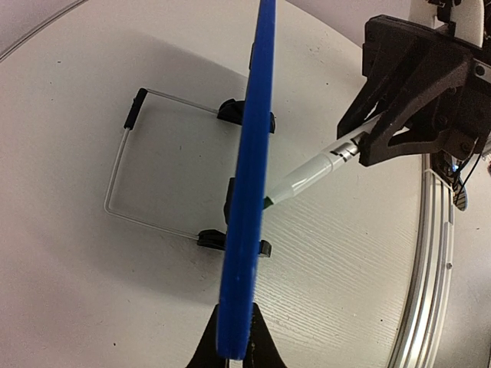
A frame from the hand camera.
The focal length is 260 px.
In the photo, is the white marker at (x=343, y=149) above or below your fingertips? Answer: above
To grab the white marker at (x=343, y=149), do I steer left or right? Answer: right
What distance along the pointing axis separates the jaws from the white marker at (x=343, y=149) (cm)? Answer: 3.6
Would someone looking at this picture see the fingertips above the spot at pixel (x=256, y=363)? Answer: yes
